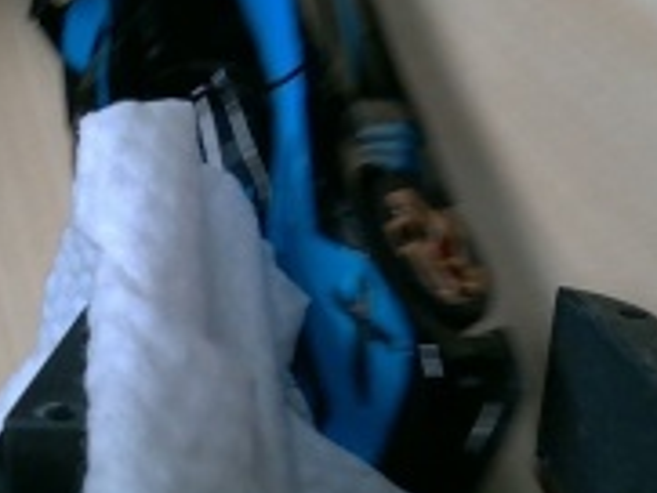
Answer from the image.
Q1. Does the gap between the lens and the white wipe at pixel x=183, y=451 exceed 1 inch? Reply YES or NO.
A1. YES

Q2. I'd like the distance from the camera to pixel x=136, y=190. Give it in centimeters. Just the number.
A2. 8.7

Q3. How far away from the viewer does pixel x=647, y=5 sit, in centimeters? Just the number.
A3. 13.5

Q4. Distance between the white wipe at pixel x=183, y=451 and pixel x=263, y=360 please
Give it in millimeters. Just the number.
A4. 16

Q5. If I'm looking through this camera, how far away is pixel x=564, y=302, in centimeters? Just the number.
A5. 9.0

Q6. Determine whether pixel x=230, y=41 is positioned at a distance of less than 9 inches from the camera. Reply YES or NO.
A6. YES

